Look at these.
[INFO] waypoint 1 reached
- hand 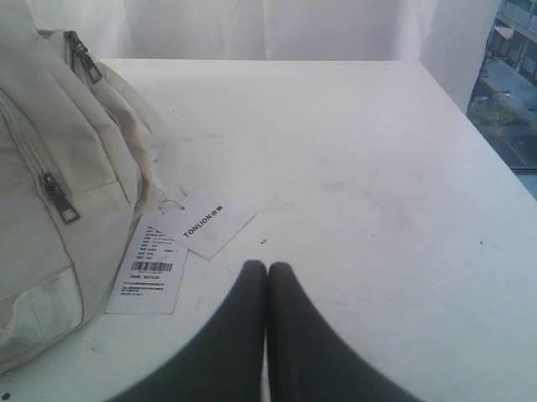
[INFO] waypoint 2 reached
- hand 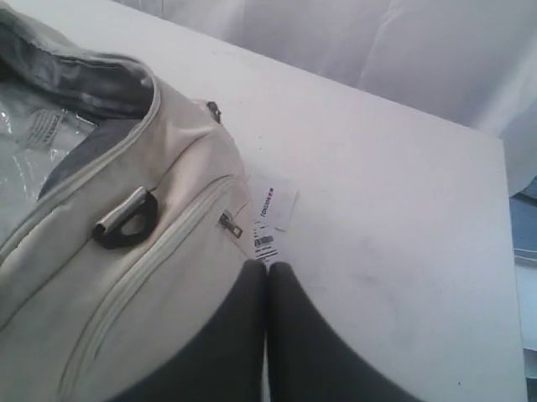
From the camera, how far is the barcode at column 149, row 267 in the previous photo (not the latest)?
I'd say 33.1cm.
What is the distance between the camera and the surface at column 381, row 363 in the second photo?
Around 43.9cm.
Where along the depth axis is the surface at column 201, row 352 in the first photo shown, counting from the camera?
That's 7.2cm.
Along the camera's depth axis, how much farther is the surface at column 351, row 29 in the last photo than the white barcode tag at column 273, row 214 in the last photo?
18.7cm more distance.
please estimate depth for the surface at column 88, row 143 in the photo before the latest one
Depth: 30.5cm.
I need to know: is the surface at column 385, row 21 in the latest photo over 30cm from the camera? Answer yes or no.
yes
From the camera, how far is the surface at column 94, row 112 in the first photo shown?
Roughly 31.5cm.
